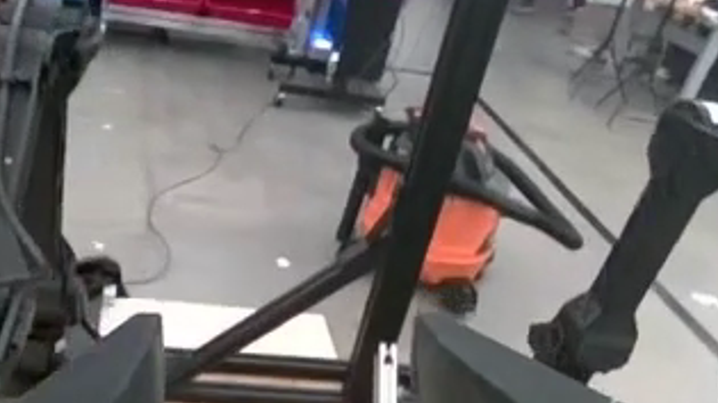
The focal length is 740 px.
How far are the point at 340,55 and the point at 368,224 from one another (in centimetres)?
222.0

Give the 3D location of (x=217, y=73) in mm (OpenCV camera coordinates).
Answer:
(-991, -890, 5080)

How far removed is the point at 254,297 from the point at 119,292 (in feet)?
6.010

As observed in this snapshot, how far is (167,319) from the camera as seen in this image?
928mm

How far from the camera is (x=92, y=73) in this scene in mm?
4529

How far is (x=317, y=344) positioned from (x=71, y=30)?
55.7 cm

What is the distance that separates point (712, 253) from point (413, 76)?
2.176 meters

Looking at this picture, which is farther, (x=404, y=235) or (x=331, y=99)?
(x=331, y=99)

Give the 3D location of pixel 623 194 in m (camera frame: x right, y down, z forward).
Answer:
(1.463, -0.034, 4.508)

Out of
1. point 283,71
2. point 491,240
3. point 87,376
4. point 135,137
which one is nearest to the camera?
point 87,376

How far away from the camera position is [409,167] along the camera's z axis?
0.759 m

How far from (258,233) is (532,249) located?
130.0cm

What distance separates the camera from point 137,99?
170.03 inches

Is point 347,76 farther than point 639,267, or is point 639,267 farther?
point 347,76

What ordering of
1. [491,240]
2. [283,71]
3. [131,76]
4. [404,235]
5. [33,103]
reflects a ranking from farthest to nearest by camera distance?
[283,71]
[131,76]
[491,240]
[404,235]
[33,103]

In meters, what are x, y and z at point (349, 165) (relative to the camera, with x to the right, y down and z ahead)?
(-0.067, -0.202, 4.172)

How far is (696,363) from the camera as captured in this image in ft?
10.337

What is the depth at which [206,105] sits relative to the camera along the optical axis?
14.652 ft

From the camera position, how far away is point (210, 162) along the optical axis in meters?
3.769

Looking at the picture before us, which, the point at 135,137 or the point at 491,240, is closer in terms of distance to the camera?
the point at 491,240

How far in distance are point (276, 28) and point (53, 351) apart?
5.002 meters

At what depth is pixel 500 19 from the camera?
0.688 metres

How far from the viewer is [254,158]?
3932 mm
